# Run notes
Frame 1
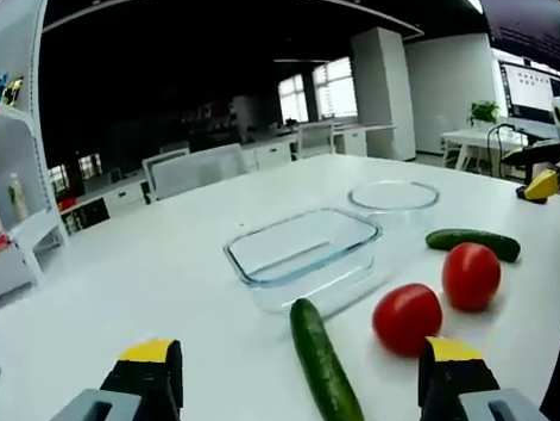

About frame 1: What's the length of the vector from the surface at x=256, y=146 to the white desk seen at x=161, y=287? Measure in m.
Roughly 2.60 metres.
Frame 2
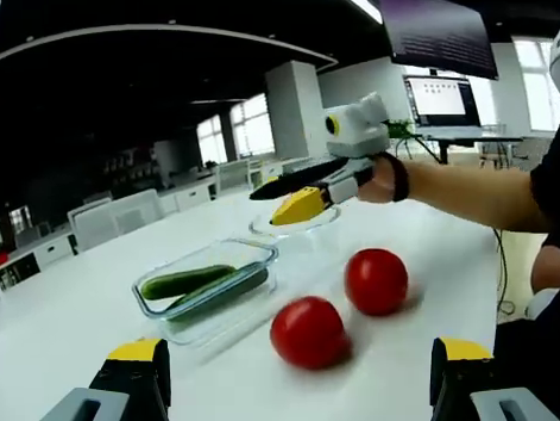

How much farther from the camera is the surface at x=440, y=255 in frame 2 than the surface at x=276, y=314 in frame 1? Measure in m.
0.05 metres.
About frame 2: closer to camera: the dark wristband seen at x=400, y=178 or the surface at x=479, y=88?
The dark wristband seen at x=400, y=178.
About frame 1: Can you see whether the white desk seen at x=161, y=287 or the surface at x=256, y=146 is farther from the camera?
The surface at x=256, y=146.
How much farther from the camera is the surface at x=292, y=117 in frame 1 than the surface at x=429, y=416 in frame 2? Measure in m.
4.51 metres.
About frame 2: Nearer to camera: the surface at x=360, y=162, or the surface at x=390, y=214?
The surface at x=360, y=162.
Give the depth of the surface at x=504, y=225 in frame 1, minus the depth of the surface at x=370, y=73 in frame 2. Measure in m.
-3.80 metres.
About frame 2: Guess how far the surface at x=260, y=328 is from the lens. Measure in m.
Roughly 0.27 metres.
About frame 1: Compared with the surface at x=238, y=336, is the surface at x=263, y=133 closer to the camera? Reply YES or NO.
NO.
